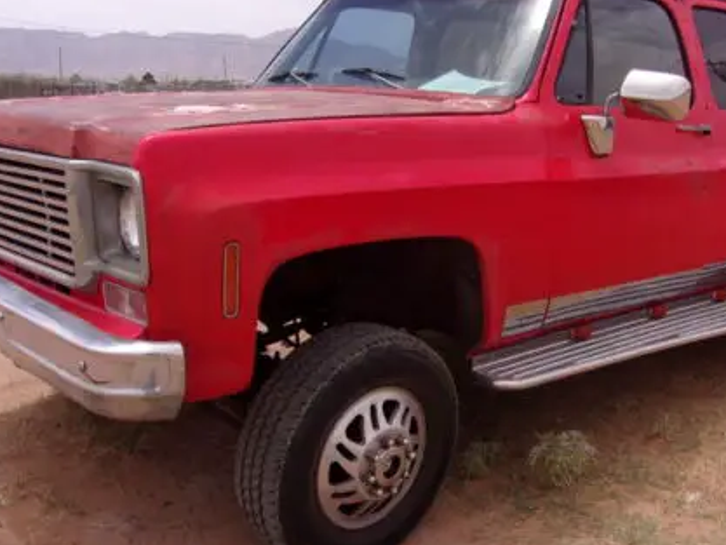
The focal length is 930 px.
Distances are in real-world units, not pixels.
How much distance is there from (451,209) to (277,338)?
3.32ft

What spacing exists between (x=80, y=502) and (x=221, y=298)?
4.57ft

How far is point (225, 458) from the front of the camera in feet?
13.2

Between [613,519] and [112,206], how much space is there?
2.12 metres

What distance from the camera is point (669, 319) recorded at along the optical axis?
14.2 ft

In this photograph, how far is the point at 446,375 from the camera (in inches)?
128

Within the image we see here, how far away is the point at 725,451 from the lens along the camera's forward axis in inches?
160

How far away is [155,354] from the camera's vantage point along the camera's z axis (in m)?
2.59

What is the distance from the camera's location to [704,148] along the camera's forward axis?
4170 mm

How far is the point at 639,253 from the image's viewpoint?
3.96m

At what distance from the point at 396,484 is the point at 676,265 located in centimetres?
183

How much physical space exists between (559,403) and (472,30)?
194 centimetres

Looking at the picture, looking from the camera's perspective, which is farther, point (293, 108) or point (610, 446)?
point (610, 446)

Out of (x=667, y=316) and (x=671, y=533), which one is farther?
(x=667, y=316)

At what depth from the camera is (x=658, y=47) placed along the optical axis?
4140 mm

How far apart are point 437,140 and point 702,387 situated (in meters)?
2.64

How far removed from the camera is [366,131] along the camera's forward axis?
117 inches

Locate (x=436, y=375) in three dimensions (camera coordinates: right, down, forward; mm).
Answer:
(254, 355, 3203)

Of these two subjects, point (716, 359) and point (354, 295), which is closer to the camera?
point (354, 295)

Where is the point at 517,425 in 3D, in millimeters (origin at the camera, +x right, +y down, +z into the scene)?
(735, 726, 4372)

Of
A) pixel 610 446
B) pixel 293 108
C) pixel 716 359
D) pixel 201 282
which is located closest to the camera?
pixel 201 282

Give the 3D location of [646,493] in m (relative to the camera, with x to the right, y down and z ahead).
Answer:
(1.14, 0.89, 3.66)

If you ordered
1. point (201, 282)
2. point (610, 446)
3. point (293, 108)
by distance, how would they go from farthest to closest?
point (610, 446) → point (293, 108) → point (201, 282)
